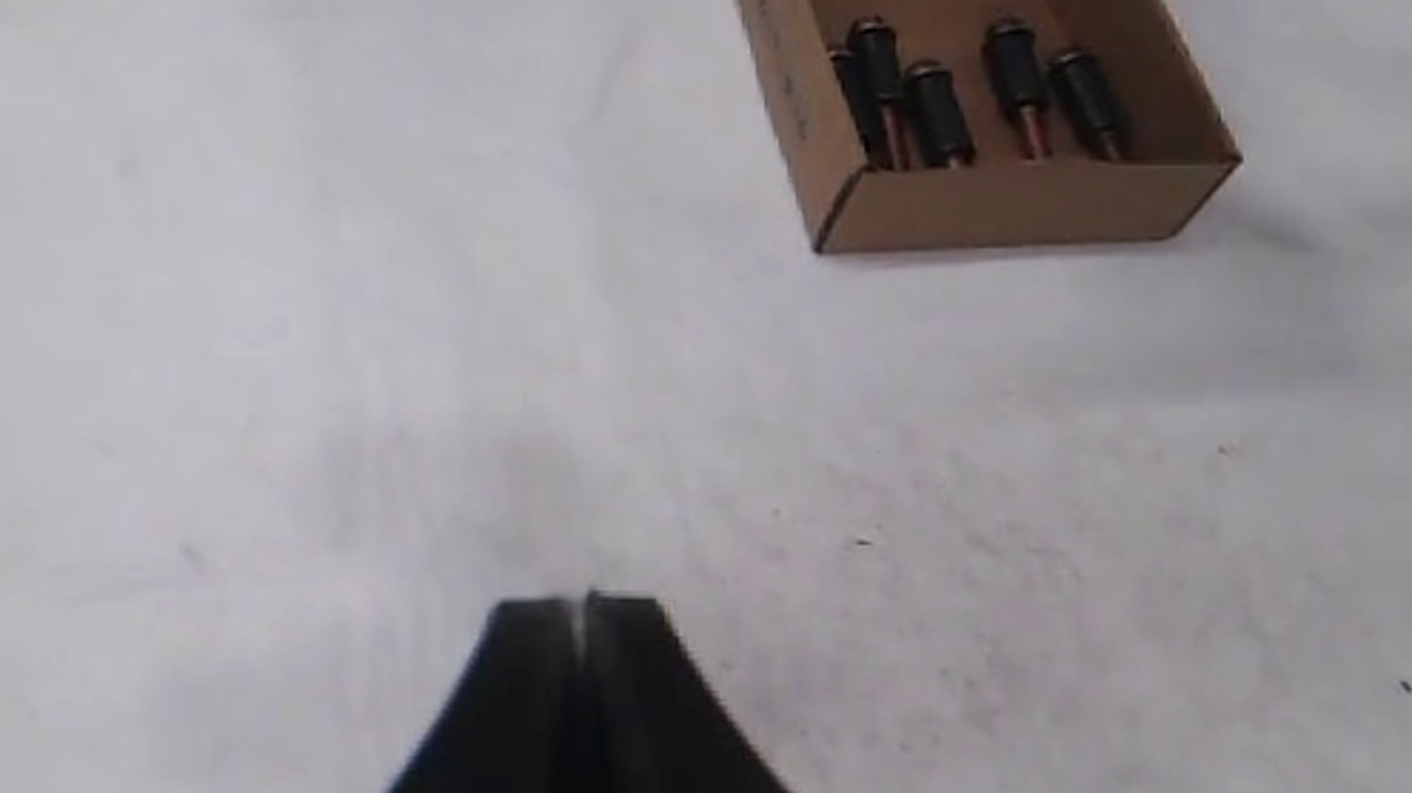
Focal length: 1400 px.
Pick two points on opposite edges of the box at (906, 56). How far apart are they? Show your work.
True span: about 16.0 cm
Endpoints: (757, 62), (1182, 45)
Span in the image = sqrt((1182 - 757)^2 + (62 - 45)^2) = 425 px
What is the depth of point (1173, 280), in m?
0.54
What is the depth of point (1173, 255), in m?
0.55
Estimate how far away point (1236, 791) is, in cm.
43.3
